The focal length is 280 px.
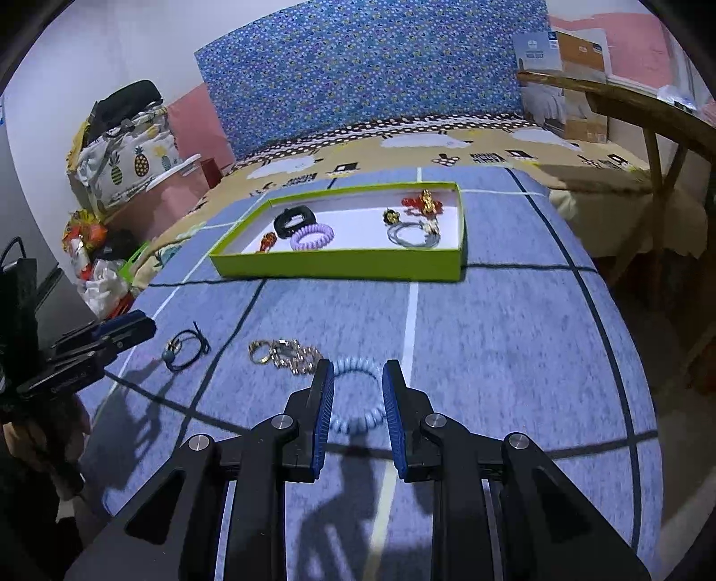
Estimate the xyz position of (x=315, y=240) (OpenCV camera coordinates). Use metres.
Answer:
(-0.048, -0.071, 0.320)

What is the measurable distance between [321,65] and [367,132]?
476mm

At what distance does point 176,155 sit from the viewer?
94.7 centimetres

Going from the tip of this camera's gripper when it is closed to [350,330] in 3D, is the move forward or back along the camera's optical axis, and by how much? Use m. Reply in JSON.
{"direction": "forward", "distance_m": 0.080}

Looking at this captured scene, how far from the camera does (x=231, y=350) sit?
0.220 meters

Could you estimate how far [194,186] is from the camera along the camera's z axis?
1.045m

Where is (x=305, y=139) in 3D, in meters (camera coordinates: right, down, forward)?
(-0.268, -0.851, 1.267)

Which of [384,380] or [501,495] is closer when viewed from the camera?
[501,495]

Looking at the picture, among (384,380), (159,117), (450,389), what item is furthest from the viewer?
(159,117)

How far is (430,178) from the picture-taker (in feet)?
1.289

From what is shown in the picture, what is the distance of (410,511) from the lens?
0.108 m

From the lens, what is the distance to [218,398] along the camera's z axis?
18.5 centimetres

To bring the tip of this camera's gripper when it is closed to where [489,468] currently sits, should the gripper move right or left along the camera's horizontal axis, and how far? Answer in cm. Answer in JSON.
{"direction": "right", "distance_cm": 3.7}

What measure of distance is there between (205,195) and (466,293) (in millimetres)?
1195

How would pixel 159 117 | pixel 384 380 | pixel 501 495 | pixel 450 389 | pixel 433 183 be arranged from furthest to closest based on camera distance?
pixel 159 117
pixel 433 183
pixel 450 389
pixel 384 380
pixel 501 495

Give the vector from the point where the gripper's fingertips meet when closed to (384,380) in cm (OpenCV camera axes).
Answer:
(1.1, -0.3, -1.9)

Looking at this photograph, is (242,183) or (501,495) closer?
(501,495)

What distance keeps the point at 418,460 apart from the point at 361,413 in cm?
9.8

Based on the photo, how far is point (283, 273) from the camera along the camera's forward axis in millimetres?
273

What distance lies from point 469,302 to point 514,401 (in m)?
0.087

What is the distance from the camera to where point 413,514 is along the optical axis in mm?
107

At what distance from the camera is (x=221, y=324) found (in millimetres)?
249

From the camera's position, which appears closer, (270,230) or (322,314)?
(322,314)

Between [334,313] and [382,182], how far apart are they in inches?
11.11

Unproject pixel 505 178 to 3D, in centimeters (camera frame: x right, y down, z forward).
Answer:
(23.3, -18.9, 35.3)

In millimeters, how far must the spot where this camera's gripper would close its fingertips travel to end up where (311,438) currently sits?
58

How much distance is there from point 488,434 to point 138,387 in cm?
30.6
